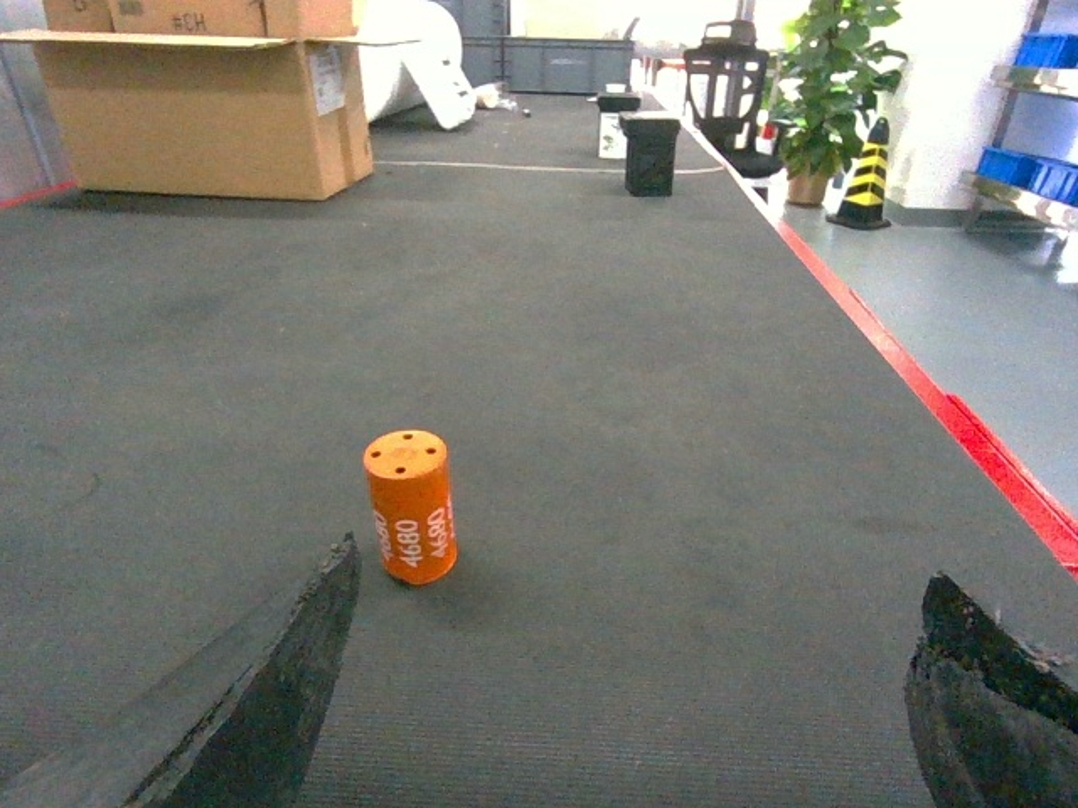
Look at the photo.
width of the stubby orange plastic cap located at (411, 504) (millimetres) = 43
the stubby orange plastic cap located at (411, 504) max extent (millimetres) = 91
